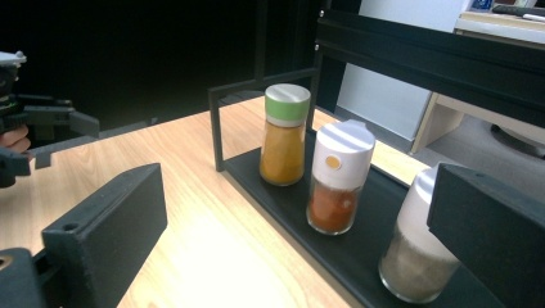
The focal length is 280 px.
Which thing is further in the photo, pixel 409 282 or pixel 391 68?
pixel 391 68

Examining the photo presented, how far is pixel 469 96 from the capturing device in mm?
279

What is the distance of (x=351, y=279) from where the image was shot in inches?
11.67

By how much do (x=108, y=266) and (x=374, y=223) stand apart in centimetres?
35.1

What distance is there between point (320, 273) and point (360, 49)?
0.28 m

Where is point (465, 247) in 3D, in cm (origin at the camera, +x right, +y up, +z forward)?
(5.5, -2.7, 7.9)

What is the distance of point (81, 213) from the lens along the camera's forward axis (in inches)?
2.48

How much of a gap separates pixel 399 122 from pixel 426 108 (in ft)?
0.59

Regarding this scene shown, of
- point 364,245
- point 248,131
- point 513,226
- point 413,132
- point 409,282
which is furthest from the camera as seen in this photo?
point 413,132

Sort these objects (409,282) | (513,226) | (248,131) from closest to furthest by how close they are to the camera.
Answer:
(513,226) < (409,282) < (248,131)

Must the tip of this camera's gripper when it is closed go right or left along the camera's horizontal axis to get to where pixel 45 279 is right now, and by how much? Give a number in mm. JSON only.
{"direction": "left", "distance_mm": 53}

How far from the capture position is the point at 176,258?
0.33 m

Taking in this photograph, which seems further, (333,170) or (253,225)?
(253,225)

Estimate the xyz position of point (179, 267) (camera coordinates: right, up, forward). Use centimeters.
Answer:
(-10.6, -12.9, 31.6)

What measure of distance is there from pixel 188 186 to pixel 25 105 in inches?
9.22

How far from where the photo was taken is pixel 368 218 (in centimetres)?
37.0

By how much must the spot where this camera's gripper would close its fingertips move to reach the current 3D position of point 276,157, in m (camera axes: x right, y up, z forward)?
(-0.002, 0.002, 0.287)

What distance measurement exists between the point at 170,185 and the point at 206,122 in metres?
0.23

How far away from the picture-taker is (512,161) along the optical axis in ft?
5.56

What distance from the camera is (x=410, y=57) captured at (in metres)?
0.31

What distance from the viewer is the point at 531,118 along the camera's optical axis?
0.25 meters

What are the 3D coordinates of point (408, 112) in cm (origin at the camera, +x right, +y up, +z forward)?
(79.9, 24.7, 164.2)

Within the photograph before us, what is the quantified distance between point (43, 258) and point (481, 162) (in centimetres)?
208.3

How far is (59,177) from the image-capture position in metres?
0.45

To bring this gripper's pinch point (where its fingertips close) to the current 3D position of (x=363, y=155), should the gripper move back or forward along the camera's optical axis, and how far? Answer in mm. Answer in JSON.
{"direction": "forward", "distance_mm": 161}

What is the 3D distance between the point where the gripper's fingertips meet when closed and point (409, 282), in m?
0.22

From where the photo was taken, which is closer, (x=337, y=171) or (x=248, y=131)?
(x=337, y=171)
